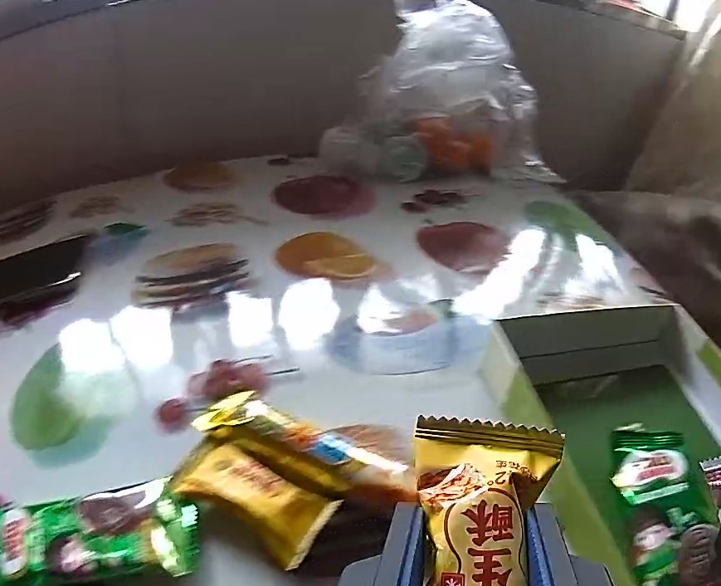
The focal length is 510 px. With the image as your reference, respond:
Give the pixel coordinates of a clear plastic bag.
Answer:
[444,91]

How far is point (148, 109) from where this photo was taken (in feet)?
1.72

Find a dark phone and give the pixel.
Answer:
(12, 282)

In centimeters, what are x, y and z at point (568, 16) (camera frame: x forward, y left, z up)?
(56.9, -24.7, 38.3)

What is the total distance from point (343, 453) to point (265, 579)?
0.07m

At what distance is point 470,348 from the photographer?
0.32 metres

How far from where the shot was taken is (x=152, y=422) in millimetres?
267

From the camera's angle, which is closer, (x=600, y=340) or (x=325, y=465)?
(x=325, y=465)

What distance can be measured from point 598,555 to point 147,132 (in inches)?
22.90

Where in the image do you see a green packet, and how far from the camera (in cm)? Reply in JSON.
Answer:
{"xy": [87, 552], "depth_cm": 18.9}

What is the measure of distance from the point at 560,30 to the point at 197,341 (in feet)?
1.91

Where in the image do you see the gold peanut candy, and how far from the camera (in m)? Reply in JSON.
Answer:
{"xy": [479, 581], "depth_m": 0.092}

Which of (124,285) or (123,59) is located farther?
(123,59)

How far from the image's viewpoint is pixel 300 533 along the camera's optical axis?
202 millimetres

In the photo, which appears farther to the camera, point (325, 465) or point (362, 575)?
point (325, 465)

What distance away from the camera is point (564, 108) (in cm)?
64.2

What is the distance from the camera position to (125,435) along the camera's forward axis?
259 millimetres

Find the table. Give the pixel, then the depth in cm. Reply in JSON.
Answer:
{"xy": [83, 349], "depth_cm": 31.3}

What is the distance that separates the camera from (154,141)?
54.1 cm

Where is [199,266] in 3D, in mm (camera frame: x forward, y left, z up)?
(386, 126, 24)

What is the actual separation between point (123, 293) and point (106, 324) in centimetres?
3.4

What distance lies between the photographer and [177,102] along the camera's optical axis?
1.736 feet
